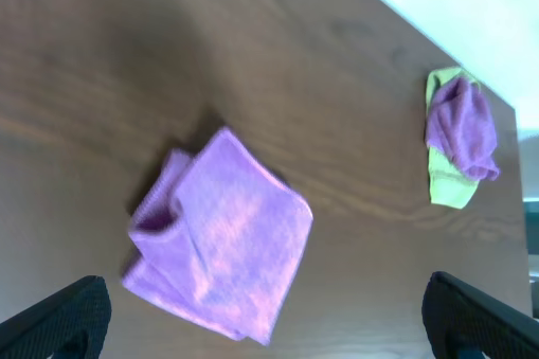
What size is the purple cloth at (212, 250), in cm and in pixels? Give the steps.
Real span ≈ 14.7 cm
Edges: (184, 318), (252, 157)
Span in pixels = √((252 − 184)² + (318 − 157)²) = 175 px
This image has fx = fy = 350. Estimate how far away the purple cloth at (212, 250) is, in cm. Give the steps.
Depth = focal length × real span ÷ span in pixels = 350 × 14.7 ÷ 175 = 29.4 cm
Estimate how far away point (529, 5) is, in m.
0.572
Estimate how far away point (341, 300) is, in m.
0.403
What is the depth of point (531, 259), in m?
0.998
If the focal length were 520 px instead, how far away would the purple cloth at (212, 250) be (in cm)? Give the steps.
Depth = focal length × real span ÷ span in pixels = 520 × 14.7 ÷ 175 = 43.7 cm
